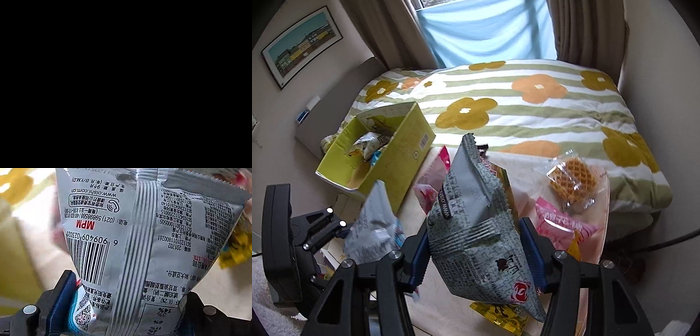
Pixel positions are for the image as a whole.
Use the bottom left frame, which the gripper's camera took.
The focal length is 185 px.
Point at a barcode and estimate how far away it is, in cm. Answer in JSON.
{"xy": [89, 260], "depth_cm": 7.3}
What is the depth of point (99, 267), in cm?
7.1
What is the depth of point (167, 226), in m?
0.07
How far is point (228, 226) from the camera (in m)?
0.08
